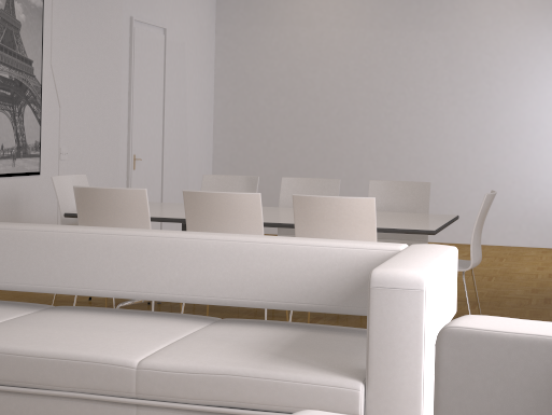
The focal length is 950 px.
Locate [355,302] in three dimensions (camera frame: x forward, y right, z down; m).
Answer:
(3.55, 0.30, 0.35)

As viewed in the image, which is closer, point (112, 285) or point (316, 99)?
point (112, 285)

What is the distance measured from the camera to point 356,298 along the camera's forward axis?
3.55m

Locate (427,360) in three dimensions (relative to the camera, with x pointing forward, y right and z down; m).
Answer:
(2.91, 0.46, 0.46)

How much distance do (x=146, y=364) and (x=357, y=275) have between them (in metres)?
0.87

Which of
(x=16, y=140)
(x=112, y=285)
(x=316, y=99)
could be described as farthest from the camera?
(x=316, y=99)

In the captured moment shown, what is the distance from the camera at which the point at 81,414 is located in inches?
127

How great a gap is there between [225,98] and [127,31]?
2.58 meters

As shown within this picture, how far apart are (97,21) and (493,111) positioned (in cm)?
490

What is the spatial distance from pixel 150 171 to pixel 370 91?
2979 mm

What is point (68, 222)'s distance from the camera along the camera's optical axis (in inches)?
267

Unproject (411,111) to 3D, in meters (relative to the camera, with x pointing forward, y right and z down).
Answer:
(11.53, 1.66, -1.17)

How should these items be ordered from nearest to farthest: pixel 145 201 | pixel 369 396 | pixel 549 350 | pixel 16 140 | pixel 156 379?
pixel 549 350 → pixel 369 396 → pixel 156 379 → pixel 145 201 → pixel 16 140

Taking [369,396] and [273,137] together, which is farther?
[273,137]

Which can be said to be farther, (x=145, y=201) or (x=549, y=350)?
(x=145, y=201)

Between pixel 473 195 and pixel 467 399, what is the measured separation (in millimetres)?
9455

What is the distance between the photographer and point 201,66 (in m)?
11.8

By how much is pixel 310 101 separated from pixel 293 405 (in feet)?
30.0

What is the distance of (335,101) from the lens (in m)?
11.8

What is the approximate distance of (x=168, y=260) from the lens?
149 inches

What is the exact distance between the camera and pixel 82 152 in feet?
28.8

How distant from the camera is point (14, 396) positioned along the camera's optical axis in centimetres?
330

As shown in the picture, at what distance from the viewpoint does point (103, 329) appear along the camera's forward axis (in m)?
3.58
